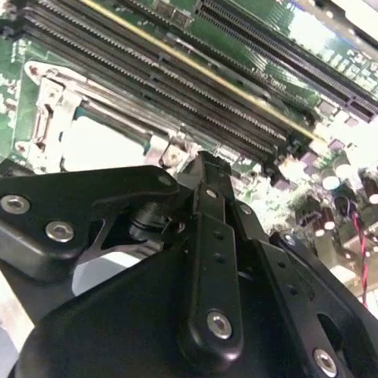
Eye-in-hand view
1. What's the as-the-crow-flies distance from the surface at [316, 14] to the cpu at [98, 145] (cm)?
13.3 centimeters
2. Calculate the distance from the surface at [284, 43] to the surface at [215, 125]. (Unit: cm)
5.1 centimeters
3. From where this photo was taken, how far away is the cpu at [98, 145] (cm)?
17.1 centimeters
4. Order the surface at [160, 340] and the surface at [284, 43] by distance to the camera: which is closest?
the surface at [160, 340]
5. The surface at [232, 82] is how far from the surface at [246, 267] (cm)?
8.5 centimeters
6. distance from the surface at [333, 16] to the surface at [160, 340] (cm)?
7.3 centimeters
7. So how far away from us is the surface at [333, 16] in this picture (cm)?
6.1 centimeters
8. Please determine whether the surface at [316, 14] is closer to the camera than the surface at [246, 267]. Yes or no?
yes
